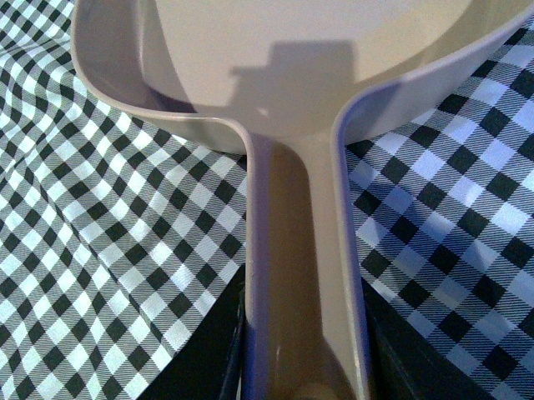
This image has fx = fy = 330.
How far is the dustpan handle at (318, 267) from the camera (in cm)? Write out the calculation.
Physical span: about 2.7 cm
Edges: (247, 267), (357, 267)
Apparent span = 357 - 247 = 110 px
Depth = focal length * physical span / apparent span = 330 * 2.7 / 110 = 8.1 cm
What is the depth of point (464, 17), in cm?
14.5
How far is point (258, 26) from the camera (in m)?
0.18
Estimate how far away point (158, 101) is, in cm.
18.1
